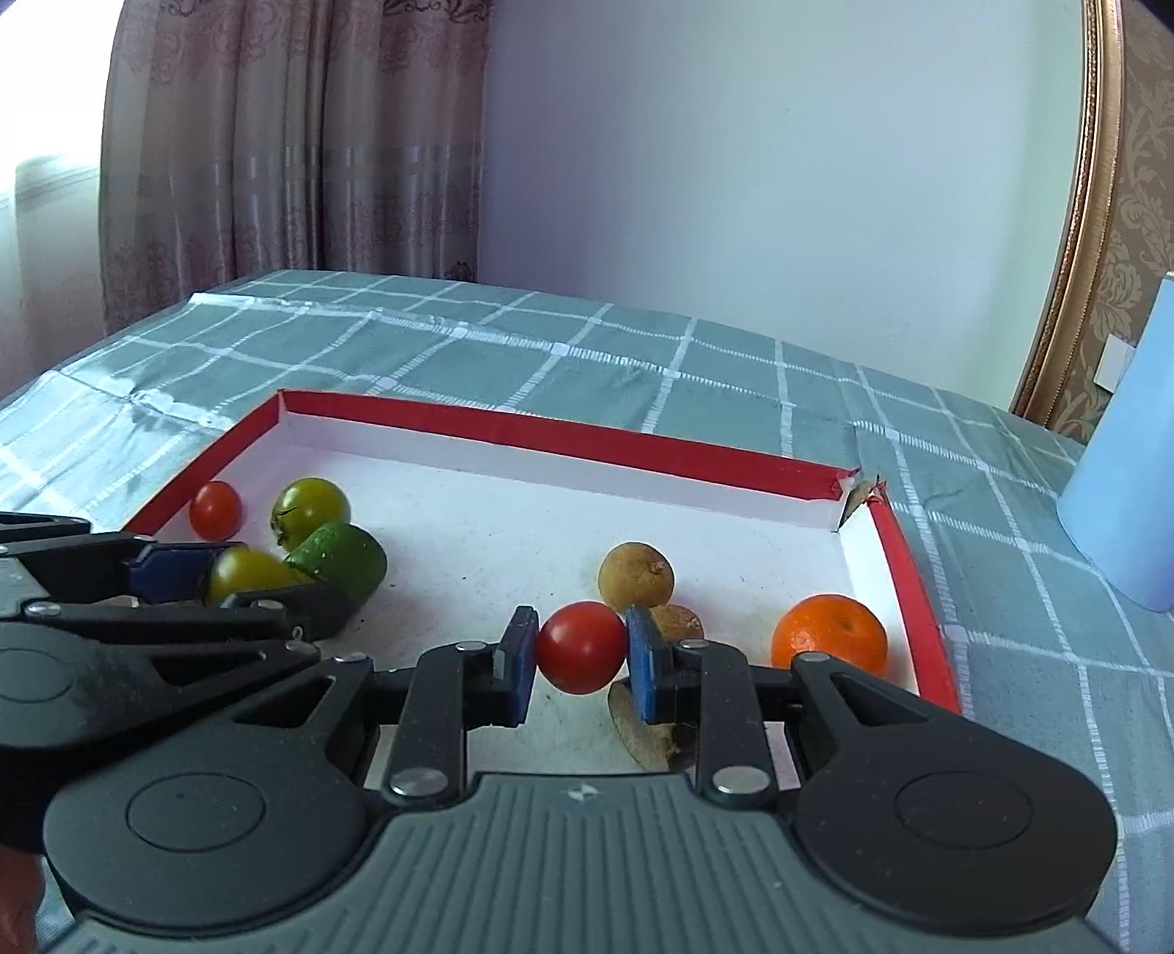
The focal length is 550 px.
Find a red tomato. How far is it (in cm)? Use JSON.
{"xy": [580, 646], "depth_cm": 12.4}
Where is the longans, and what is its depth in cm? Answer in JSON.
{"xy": [635, 573], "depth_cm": 20.1}
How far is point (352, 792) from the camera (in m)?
0.05
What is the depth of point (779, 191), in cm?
87.1
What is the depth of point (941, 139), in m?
0.66
